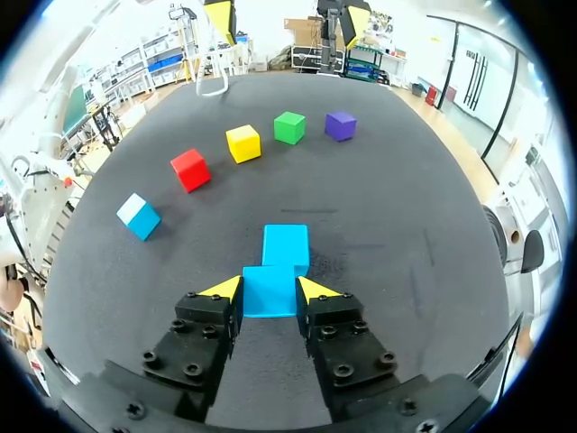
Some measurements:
Say the depth of the spot at pixel (215, 198). Answer in cm. Roughly is fine. -> That's 19cm.
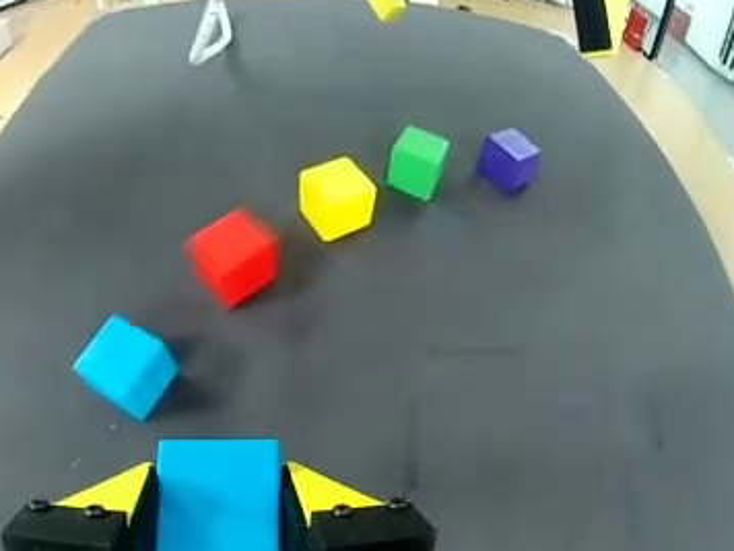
Say the depth of the spot at pixel (310, 292). Answer in cm. Roughly is fine. -> That's 22cm.
